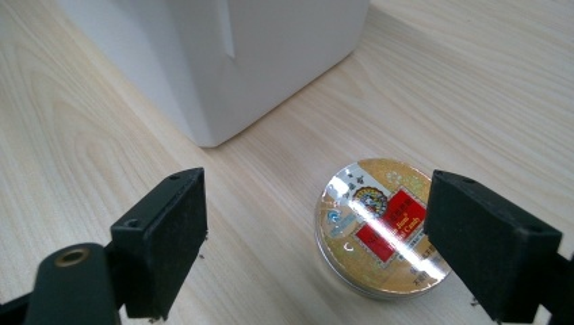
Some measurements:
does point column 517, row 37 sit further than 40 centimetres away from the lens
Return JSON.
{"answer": false}
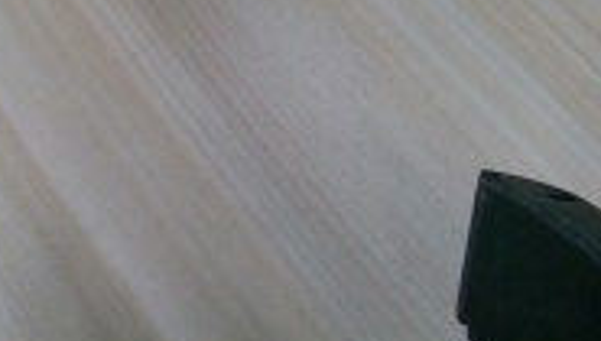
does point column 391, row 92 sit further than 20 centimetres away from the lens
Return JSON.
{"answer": false}
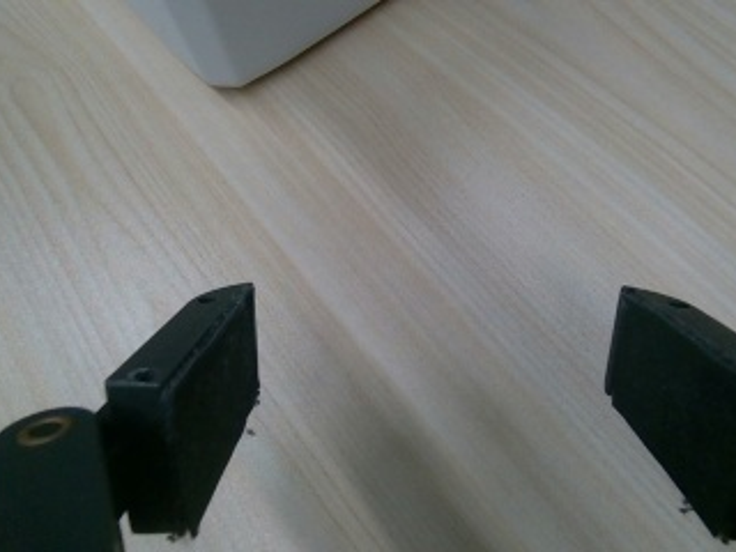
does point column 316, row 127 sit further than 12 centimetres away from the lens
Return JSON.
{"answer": true}
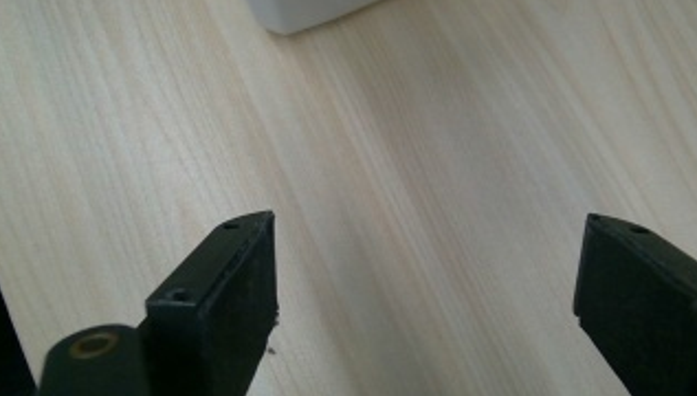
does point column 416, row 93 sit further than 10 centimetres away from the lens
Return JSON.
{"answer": true}
